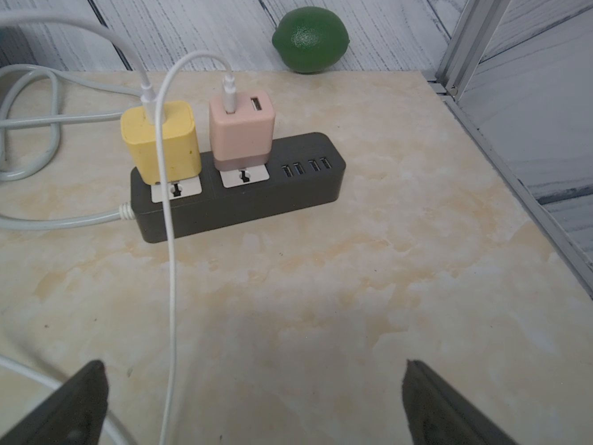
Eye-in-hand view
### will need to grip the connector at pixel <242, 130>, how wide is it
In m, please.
0.038 metres

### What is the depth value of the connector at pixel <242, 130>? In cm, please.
17.1 centimetres

